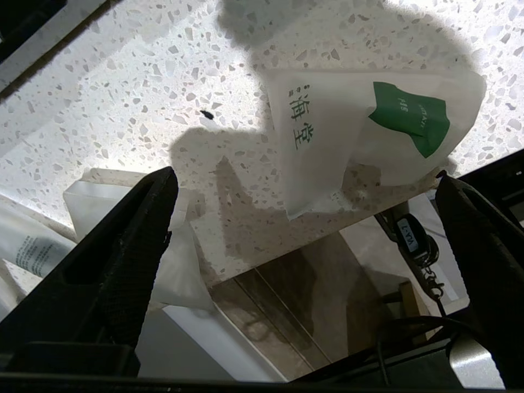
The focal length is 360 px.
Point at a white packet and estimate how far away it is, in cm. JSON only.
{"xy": [385, 119], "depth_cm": 11.7}
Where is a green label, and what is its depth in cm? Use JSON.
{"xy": [410, 113], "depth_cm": 11.7}
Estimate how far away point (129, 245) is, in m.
0.093
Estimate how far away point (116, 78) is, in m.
0.164
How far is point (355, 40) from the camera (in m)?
0.143
